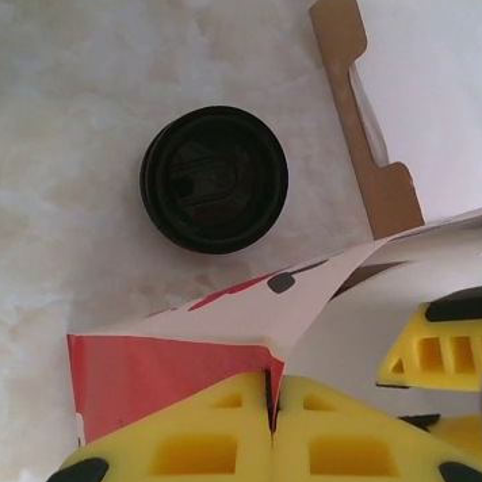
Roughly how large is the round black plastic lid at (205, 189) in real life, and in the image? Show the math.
Actual size ≈ 9.1 cm
Edge pixels: (162, 233), (267, 128)
Size in pixels = sqrt((267 - 162)^2 + (233 - 128)^2) = 148 px
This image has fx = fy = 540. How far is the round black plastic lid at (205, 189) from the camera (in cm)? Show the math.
Distance = focal length * actual size / size in pixels = 540 * 9.1 / 148 = 33.2 cm
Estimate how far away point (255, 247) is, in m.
0.367
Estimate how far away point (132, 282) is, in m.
0.327
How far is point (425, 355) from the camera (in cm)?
16.8
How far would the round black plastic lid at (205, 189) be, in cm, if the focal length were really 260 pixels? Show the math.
Distance = focal length * actual size / size in pixels = 260 * 9.1 / 148 = 16.0 cm
